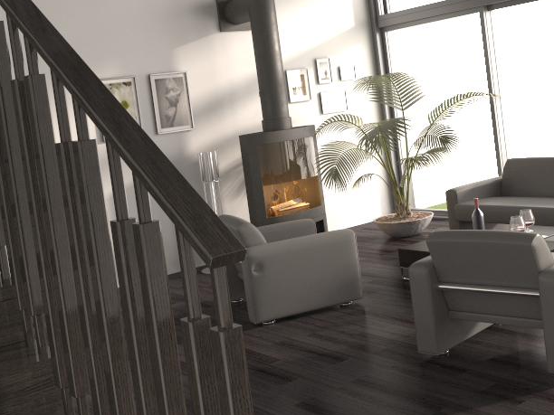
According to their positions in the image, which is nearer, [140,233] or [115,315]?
[140,233]

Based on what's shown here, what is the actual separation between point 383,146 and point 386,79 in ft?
3.73

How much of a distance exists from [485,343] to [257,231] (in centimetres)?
183

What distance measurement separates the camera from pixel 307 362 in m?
4.73

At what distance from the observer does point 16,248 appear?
2.44 metres

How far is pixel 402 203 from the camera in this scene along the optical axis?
8.09 m

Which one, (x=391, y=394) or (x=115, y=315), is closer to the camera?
(x=115, y=315)

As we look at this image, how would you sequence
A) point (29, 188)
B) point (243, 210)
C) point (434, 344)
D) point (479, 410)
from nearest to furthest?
point (29, 188) < point (479, 410) < point (434, 344) < point (243, 210)

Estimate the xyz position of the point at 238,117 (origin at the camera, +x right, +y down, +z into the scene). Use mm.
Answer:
(-394, -921, 8251)

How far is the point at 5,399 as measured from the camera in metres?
2.28

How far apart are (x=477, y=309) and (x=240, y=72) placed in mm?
4621

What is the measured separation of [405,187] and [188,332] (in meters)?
8.02

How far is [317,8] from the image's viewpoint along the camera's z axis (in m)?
8.75

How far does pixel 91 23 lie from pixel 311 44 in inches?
97.6

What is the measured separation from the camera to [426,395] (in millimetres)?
3967

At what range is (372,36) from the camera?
30.2 feet

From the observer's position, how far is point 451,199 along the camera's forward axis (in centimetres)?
713

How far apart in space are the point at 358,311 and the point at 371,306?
0.40 ft

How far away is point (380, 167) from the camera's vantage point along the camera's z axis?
9340 millimetres

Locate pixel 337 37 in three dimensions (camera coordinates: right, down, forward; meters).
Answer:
(0.68, -1.92, 8.92)

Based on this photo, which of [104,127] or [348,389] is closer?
[104,127]

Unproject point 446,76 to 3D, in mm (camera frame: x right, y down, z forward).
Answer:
(2138, -1649, 9896)

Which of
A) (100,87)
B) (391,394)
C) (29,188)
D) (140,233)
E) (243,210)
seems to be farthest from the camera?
(243,210)
